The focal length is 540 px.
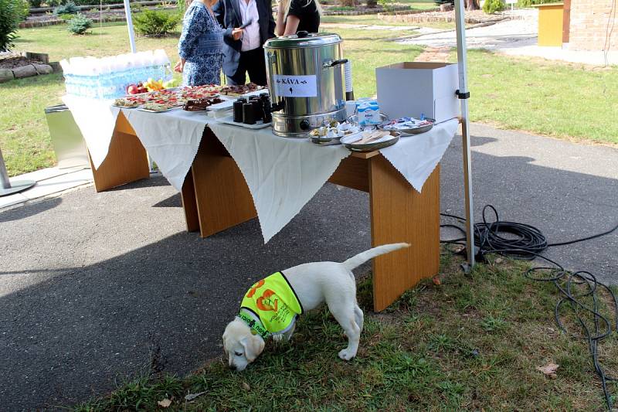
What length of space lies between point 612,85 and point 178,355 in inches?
323

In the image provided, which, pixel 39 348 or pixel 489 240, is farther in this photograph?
pixel 489 240

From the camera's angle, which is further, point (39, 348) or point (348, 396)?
point (39, 348)

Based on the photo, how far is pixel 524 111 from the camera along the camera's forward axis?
7359mm

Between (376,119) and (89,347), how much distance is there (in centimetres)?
203

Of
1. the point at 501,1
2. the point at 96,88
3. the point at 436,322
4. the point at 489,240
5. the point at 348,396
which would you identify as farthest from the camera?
the point at 501,1

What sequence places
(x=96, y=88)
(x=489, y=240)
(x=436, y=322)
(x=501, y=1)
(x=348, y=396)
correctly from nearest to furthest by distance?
(x=348, y=396), (x=436, y=322), (x=489, y=240), (x=96, y=88), (x=501, y=1)

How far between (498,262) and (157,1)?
23.6 m

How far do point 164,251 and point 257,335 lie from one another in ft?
5.83

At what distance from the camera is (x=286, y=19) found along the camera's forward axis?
4.43 m

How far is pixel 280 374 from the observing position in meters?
2.60

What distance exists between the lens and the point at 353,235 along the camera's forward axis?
4.11m

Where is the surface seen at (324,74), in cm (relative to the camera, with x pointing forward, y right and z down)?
(282, 8, -69)

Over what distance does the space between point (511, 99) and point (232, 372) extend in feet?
22.5

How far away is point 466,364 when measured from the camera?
2.58 m

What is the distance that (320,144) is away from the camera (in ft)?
9.13

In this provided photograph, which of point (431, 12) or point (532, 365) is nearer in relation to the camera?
point (532, 365)

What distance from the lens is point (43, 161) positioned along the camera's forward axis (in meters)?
6.47

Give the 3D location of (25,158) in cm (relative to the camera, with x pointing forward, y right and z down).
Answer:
(655, -344, -58)

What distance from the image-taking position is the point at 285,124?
2975 millimetres

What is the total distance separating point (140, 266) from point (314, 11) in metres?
2.39

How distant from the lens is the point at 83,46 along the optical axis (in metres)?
14.5

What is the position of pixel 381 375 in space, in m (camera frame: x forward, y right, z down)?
(2.53, 0.34, 0.79)
